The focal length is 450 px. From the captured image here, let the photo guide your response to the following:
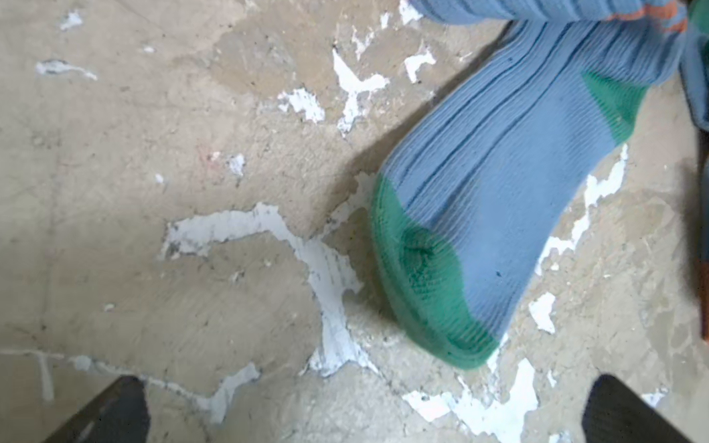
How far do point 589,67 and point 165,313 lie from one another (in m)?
0.201

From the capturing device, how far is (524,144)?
18.1 cm

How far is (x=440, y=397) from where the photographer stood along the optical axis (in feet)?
0.528

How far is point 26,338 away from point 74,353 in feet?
0.034

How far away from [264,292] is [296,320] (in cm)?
1.2

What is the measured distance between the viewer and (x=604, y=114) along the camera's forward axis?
20.8cm

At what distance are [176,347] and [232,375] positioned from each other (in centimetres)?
1.7

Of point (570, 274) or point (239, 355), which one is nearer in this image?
point (239, 355)

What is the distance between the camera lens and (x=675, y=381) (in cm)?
23.3

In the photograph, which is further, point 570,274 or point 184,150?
point 570,274

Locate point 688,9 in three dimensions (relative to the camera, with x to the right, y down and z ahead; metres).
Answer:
(0.217, -0.129, 0.267)

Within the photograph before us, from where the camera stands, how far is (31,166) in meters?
0.108

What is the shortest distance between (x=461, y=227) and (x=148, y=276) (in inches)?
3.77

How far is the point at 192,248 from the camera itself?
0.125 m

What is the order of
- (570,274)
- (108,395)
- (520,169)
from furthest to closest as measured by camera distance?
1. (570,274)
2. (520,169)
3. (108,395)

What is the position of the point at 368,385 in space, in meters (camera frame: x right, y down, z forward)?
(0.005, 0.046, 0.148)

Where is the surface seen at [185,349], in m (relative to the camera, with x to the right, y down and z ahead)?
(-0.043, 0.030, 0.123)

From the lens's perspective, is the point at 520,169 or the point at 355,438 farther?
the point at 520,169

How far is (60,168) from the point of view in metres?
0.111

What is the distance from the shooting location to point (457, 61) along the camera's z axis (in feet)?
0.580

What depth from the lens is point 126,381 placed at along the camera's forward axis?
9.8cm

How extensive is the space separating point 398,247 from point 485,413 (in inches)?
2.76

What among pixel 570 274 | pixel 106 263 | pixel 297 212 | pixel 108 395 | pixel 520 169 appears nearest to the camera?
pixel 108 395
